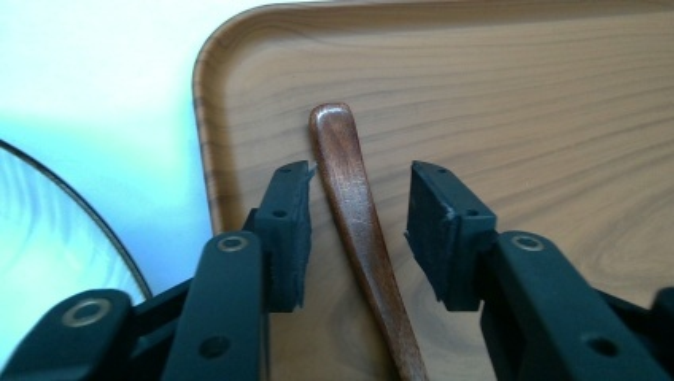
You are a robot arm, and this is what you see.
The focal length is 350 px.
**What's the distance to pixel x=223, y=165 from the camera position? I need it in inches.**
~4.3 in

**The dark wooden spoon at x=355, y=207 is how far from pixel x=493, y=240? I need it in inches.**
~1.9 in

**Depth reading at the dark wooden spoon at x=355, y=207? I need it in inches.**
~4.4 in

